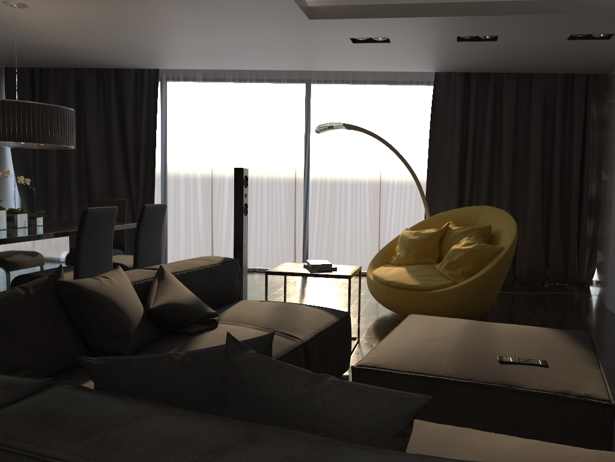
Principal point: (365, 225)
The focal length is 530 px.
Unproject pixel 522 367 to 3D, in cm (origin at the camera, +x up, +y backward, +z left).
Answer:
(-60, -223, -66)

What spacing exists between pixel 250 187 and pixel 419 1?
3.47 meters

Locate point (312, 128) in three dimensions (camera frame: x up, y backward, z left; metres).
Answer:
(1.23, -6.70, 0.68)

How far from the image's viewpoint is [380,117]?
22.0 ft

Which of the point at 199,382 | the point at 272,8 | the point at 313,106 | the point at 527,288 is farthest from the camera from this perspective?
the point at 313,106

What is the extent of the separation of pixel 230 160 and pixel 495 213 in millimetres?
3659

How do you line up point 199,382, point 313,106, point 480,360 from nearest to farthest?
point 199,382, point 480,360, point 313,106

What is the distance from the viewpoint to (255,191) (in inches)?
271

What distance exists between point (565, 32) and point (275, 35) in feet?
8.29

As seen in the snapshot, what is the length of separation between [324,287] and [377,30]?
2845 millimetres

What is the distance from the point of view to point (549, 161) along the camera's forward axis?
635cm

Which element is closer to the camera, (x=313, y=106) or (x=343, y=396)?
(x=343, y=396)

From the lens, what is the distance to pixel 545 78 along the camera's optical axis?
6.19 metres

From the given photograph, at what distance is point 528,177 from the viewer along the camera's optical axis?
6312mm

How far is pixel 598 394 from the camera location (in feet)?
6.65

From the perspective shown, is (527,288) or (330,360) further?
(527,288)

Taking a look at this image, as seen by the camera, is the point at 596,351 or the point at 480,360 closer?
the point at 480,360

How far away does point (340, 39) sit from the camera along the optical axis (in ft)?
16.0

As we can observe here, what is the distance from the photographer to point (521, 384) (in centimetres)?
211

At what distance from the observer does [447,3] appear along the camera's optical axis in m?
4.14

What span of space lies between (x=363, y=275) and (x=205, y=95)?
309 cm

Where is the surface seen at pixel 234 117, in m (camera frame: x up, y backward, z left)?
(1.39, -6.79, 1.68)

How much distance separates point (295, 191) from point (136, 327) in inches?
183
